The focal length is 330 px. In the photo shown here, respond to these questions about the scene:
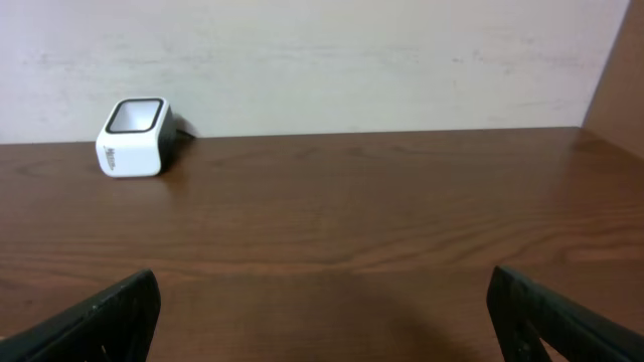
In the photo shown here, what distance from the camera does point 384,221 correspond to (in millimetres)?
386

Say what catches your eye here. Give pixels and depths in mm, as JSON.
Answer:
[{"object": "bench", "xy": [382, 221], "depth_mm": 386}]

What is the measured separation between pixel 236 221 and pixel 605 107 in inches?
26.68

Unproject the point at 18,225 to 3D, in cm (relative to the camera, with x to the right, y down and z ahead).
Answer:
(-35.9, 5.5, 38.6)

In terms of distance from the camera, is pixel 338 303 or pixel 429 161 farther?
pixel 429 161

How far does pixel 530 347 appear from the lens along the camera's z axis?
0.08m

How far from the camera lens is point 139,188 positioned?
0.46 meters

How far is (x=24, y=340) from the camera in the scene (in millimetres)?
62

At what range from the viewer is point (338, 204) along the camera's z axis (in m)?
0.42

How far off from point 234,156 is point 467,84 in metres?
0.43

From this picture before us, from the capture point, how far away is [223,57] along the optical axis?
0.54 m

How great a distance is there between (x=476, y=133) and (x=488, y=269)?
363 millimetres

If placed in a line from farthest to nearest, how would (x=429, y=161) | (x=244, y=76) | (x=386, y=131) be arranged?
(x=386, y=131), (x=244, y=76), (x=429, y=161)

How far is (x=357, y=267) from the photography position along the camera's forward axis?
324 mm

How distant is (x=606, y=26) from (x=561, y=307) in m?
0.72

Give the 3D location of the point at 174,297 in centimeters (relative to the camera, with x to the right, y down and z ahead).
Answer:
(-13.1, 10.7, 29.5)

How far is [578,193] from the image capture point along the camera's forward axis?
0.43 meters

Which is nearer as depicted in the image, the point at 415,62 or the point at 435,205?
the point at 435,205
